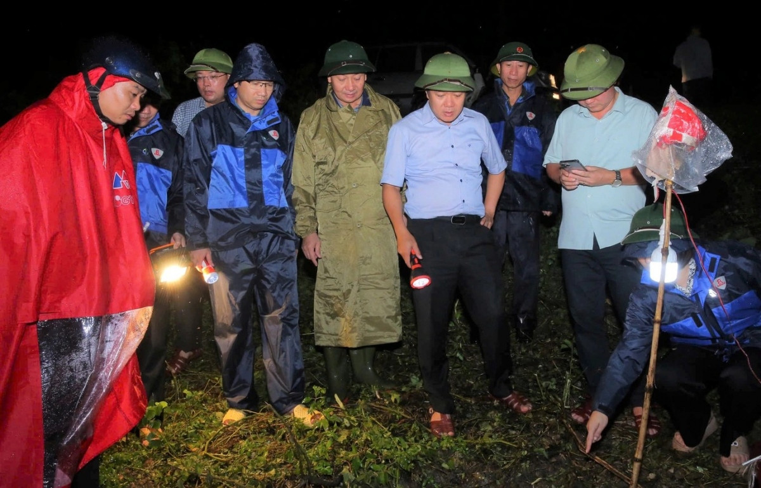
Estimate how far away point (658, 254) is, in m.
2.83
